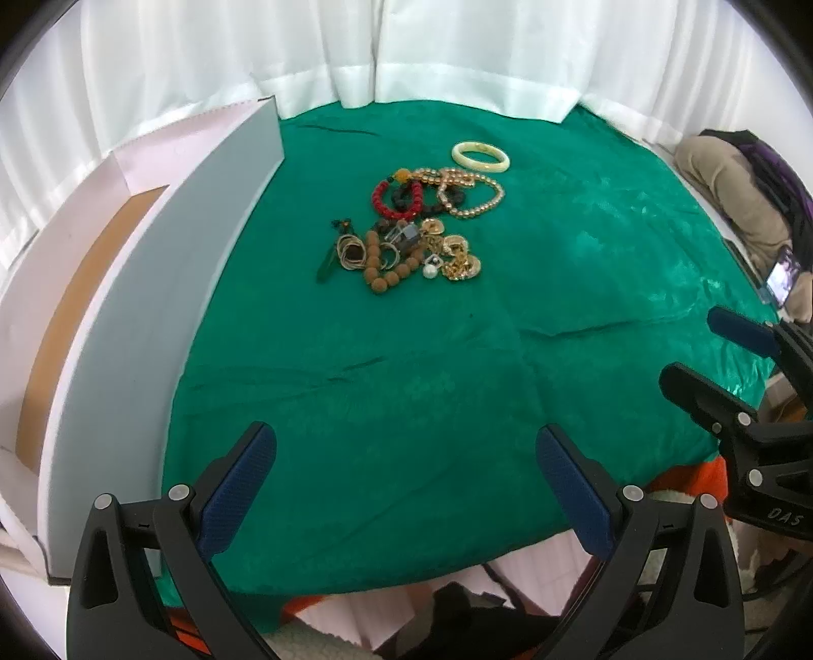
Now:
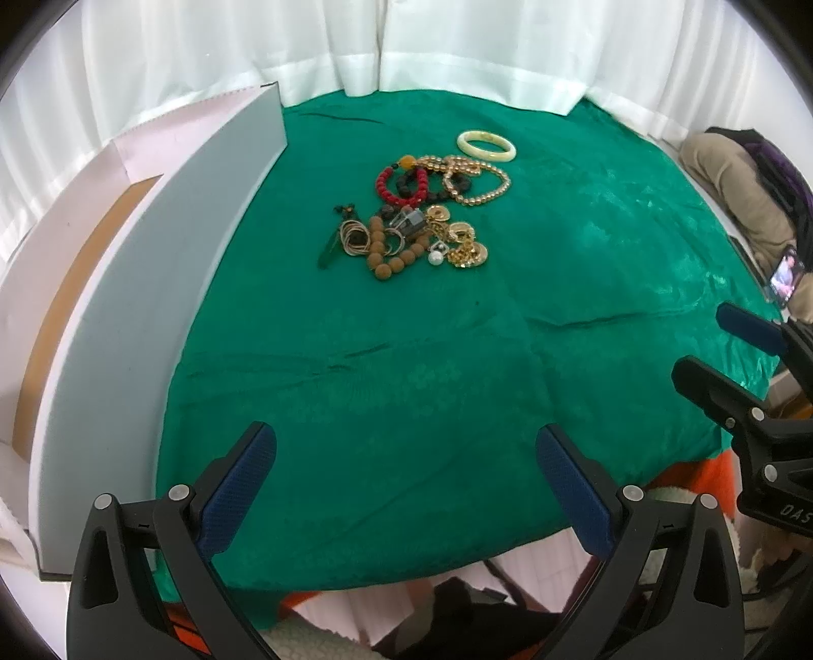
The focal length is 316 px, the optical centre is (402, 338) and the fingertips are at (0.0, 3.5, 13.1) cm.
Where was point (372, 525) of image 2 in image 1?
[370, 530]
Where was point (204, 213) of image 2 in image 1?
[205, 229]
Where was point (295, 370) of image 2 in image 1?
[295, 382]
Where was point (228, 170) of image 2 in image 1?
[228, 185]
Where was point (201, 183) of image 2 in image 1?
[202, 198]
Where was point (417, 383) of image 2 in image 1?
[413, 394]
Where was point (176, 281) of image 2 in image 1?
[178, 295]
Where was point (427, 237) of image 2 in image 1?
[421, 250]
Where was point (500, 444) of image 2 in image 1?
[494, 453]
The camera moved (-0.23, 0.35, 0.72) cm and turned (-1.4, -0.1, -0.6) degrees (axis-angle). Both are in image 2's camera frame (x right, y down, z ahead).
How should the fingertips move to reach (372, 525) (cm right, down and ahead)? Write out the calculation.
In image 1: (370, 530)
Lens distortion: too large to triangulate
Estimated depth: about 15.3 cm
Right of the camera: about -1.7 cm
Down from the camera: about 10.4 cm
From the fingertips = (right, down, depth) - fingertips = (-1.7, 10.4, 15.3) - (0.0, 3.5, 13.1) = (-1.7, 6.9, 2.2) cm
Between the fingers? no
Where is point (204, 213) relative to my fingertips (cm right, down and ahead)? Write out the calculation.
In image 1: (205, 229)
Lens distortion: too large to triangulate
Estimated depth: about 20.6 cm
Right of the camera: about -16.3 cm
Down from the camera: about -10.2 cm
From the fingertips = (right, down, depth) - fingertips = (-16.3, -10.2, 20.6) - (0.0, 3.5, 13.1) = (-16.3, -13.7, 7.5) cm
Between the fingers? no
